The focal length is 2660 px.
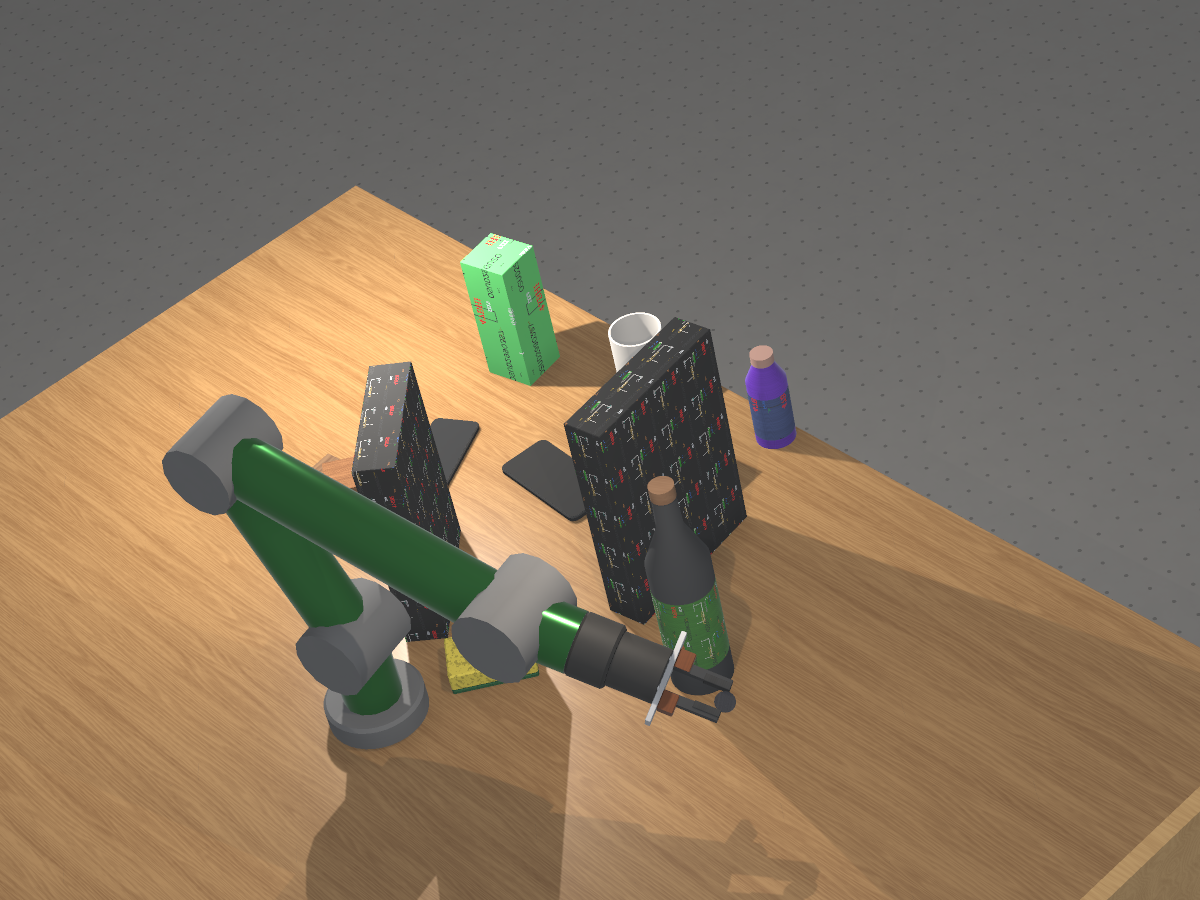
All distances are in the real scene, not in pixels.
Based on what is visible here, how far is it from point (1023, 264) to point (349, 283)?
132.1 cm

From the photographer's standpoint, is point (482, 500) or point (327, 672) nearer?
point (327, 672)

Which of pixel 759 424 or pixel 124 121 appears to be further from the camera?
pixel 124 121

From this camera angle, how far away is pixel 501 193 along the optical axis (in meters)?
5.027

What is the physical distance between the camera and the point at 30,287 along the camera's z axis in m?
5.075

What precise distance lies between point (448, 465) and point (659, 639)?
0.453 meters

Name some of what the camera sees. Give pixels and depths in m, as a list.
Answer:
- bottle (769,400): 3.359 m
- phone (548,478): 3.437 m

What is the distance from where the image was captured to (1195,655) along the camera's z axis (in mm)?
3021

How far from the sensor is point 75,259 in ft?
16.793

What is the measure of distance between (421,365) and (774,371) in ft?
1.869

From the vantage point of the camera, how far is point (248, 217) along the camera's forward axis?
16.796 ft

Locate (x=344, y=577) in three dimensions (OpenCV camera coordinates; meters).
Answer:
(-0.294, 0.147, 3.059)

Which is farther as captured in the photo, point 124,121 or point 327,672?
point 124,121

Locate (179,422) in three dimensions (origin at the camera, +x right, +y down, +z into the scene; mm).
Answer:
(-581, -38, 3677)

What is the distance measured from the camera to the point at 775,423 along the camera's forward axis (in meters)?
3.385

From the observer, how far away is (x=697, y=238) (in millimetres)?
4811

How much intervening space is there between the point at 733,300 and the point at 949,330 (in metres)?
0.398

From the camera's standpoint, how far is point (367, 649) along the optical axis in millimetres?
3054
